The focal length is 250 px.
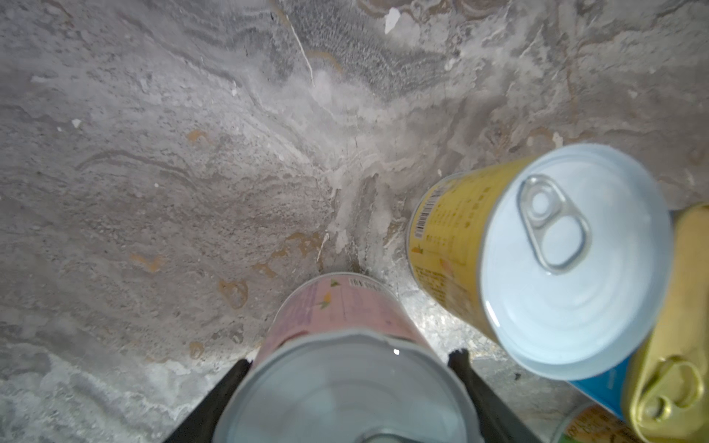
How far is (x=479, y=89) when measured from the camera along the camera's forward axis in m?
0.14

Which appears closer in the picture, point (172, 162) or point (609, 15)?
point (172, 162)

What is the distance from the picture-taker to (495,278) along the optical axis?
80mm

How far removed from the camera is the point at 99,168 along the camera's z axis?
0.12 meters

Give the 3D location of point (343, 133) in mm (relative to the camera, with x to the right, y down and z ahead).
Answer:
(-2, -47, 130)

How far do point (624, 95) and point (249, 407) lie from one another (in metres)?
0.24

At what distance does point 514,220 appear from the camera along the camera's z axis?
8.1cm

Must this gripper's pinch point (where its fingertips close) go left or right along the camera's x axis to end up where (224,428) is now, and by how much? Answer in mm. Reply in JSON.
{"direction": "left", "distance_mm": 31}

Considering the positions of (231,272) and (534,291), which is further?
(231,272)

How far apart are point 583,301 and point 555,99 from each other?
4.67 inches

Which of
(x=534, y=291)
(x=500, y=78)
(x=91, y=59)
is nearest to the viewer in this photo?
(x=534, y=291)

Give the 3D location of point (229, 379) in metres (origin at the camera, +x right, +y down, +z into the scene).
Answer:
(-0.039, 0.046, 0.081)

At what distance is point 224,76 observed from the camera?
12.1 cm

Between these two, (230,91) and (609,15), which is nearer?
(230,91)

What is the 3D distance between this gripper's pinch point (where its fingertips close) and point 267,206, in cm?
8.1

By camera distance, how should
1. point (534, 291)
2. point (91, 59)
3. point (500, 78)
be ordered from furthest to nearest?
point (500, 78), point (91, 59), point (534, 291)

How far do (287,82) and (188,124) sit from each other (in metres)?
0.05

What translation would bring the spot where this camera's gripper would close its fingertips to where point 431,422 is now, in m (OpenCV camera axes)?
(0.025, 0.001, -0.022)

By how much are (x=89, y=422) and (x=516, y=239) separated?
0.677 ft

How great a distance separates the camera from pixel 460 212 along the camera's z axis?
0.317 ft

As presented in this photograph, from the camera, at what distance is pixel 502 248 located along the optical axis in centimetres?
8.0

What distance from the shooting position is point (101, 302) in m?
0.12

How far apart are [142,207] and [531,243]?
0.16 metres

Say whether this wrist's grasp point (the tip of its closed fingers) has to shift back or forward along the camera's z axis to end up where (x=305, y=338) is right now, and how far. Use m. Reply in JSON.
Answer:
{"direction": "back", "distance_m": 0.029}

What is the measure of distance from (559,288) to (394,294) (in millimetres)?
73

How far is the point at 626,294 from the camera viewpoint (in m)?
0.09

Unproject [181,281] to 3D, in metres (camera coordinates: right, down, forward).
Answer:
(-0.083, 0.025, 0.124)
